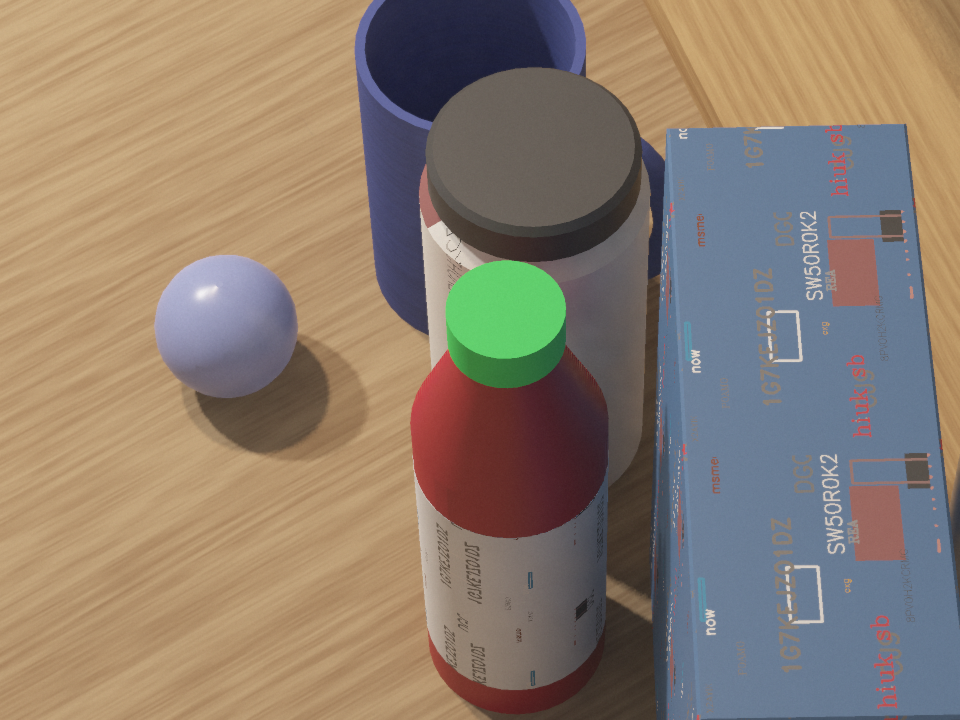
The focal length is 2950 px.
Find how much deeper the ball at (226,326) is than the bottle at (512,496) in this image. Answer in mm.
About 129mm.
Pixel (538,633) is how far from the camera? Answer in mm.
That's 817mm.
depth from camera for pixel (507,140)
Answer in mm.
Around 795mm.
